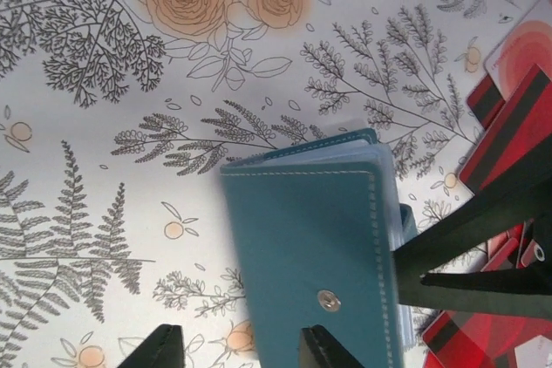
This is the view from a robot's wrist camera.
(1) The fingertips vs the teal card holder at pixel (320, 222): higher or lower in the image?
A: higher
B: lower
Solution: B: lower
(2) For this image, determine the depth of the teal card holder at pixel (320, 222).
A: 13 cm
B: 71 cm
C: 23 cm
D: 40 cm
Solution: A: 13 cm
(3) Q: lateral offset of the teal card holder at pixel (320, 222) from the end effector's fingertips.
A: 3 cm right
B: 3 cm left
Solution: A: 3 cm right
